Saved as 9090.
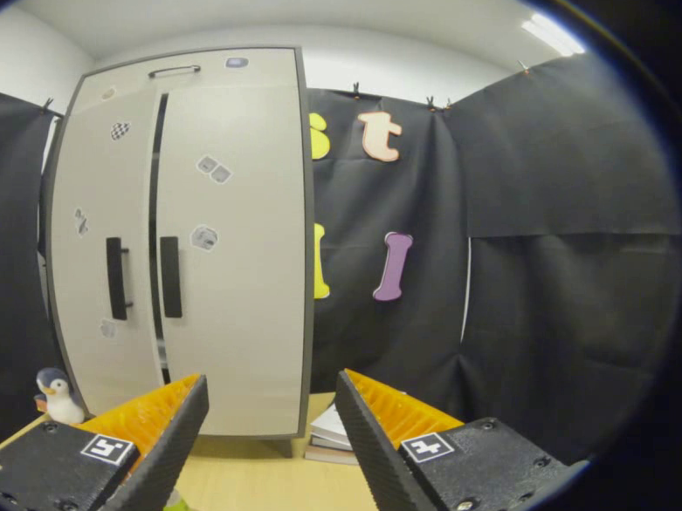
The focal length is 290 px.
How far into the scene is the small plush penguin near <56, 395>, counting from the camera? Depth: 36 cm.
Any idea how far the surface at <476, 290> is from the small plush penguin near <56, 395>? It comes to 158 cm.
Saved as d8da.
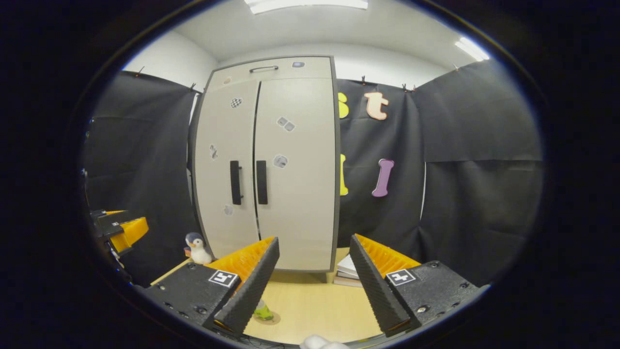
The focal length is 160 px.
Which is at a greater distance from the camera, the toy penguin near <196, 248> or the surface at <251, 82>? The toy penguin near <196, 248>, I'd say.
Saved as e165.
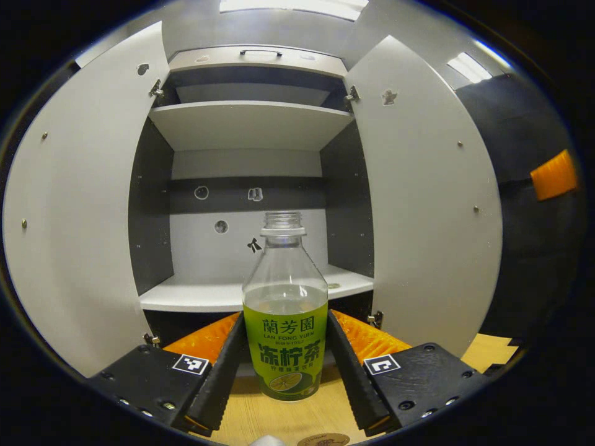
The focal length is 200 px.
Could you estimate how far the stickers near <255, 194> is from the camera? Depth: 58 cm.
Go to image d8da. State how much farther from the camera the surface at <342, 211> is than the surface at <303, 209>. Depth difference is 56 cm.
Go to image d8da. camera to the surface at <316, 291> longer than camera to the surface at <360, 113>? No
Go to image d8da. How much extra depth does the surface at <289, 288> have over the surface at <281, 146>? Something like 9 cm.
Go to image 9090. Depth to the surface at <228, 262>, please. 44 cm.
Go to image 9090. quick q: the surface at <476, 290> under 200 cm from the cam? Yes
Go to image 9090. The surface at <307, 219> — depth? I'd estimate 47 cm.
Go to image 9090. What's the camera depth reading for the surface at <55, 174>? About 33 cm.
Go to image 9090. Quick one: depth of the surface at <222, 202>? The depth is 43 cm.
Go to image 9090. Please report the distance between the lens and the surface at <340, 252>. Around 107 cm.
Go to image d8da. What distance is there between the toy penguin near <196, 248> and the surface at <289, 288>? 54 cm
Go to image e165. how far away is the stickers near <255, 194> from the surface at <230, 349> About 54 cm.
